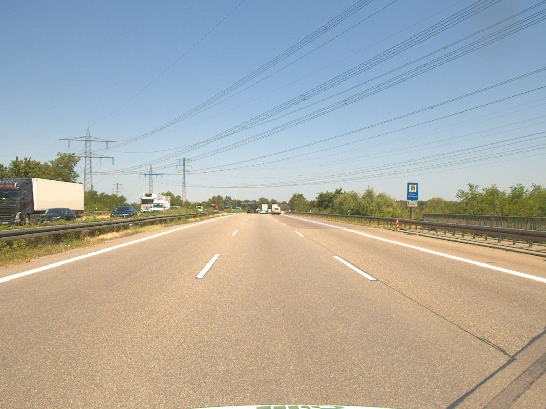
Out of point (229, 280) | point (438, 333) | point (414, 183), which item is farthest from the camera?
point (414, 183)

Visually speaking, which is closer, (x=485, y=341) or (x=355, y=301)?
(x=485, y=341)

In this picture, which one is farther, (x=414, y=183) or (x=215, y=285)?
(x=414, y=183)

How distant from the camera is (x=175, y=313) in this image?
25.4 feet

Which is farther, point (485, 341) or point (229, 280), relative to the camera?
point (229, 280)

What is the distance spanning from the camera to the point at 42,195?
162ft

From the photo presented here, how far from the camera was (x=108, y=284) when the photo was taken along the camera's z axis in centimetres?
1065

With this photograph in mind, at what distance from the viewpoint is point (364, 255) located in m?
17.7

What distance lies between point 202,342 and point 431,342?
8.49 feet

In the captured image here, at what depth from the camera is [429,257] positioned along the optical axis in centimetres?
1699

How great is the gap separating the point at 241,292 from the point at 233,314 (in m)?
2.03

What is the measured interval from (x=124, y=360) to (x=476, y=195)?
125 ft

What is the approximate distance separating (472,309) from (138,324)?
4.91 meters

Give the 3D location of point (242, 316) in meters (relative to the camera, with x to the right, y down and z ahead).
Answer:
(-0.42, 1.49, 7.66)

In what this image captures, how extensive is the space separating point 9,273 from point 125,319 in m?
6.12

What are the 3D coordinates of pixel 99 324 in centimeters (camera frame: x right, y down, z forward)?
(-221, 146, 702)

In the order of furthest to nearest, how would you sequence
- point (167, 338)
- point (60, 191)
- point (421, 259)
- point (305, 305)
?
point (60, 191) > point (421, 259) > point (305, 305) > point (167, 338)

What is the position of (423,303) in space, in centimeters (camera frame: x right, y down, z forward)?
(240, 151, 879)

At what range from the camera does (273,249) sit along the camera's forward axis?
773 inches

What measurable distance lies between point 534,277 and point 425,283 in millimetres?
2855

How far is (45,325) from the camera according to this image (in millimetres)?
6942

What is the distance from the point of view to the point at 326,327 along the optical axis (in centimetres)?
708

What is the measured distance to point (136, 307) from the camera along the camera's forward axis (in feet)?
27.0
